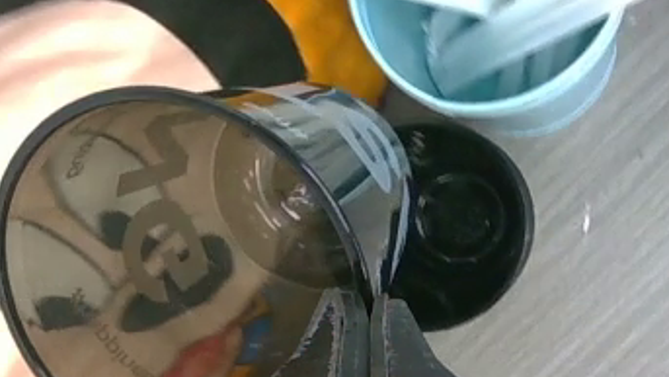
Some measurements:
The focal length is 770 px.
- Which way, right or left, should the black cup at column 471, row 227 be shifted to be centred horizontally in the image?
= left
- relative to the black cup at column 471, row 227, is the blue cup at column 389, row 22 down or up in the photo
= up
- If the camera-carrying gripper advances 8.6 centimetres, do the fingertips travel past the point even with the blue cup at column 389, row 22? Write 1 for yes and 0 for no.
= 0
